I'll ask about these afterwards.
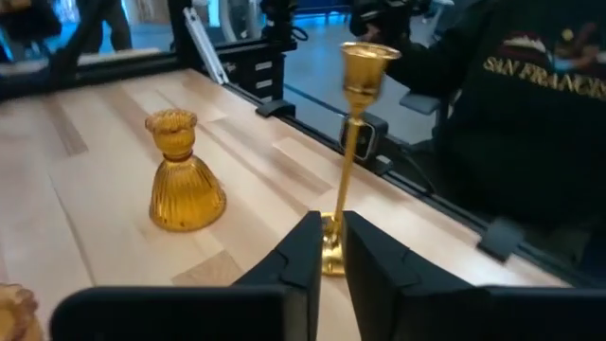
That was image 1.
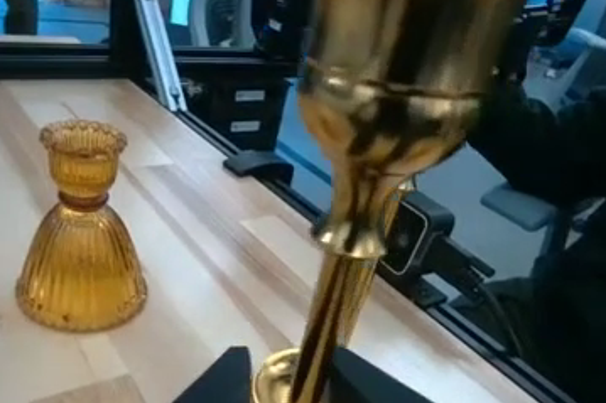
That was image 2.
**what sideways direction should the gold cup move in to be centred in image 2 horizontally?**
left

